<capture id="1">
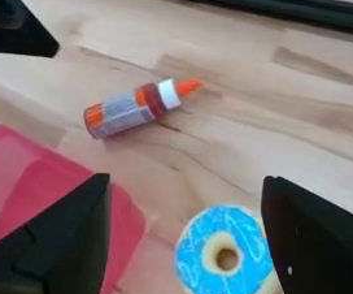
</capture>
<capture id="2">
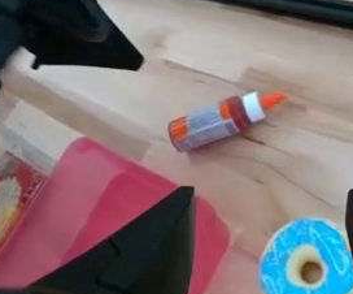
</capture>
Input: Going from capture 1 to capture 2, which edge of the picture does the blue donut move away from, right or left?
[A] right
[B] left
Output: B
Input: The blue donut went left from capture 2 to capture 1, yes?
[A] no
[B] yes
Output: B
